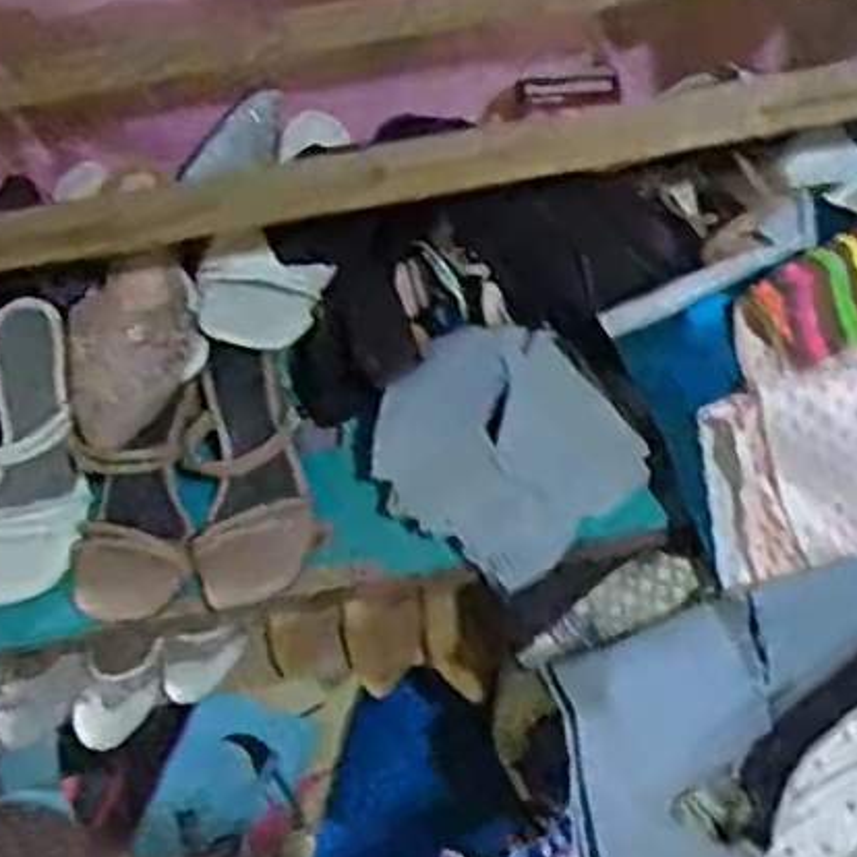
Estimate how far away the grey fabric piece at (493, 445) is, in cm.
87.6
